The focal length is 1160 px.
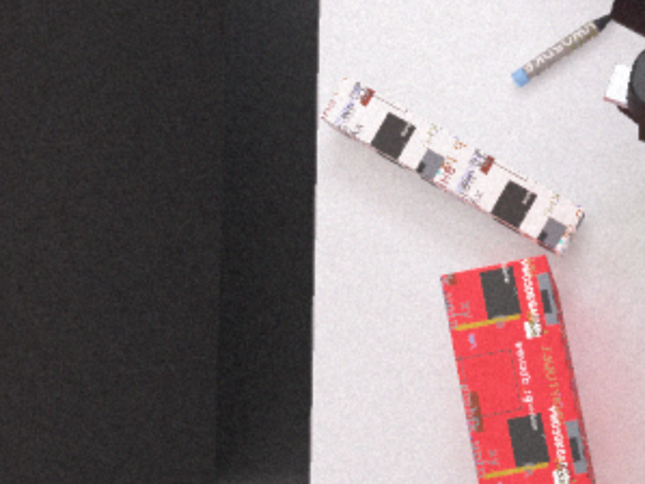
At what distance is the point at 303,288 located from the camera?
1.644 m

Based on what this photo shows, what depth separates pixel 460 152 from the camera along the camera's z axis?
2.785 feet

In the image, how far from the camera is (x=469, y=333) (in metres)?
0.582

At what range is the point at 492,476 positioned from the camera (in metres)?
0.572

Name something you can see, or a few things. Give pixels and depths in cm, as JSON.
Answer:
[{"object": "marker", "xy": [559, 50], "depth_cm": 87.1}]
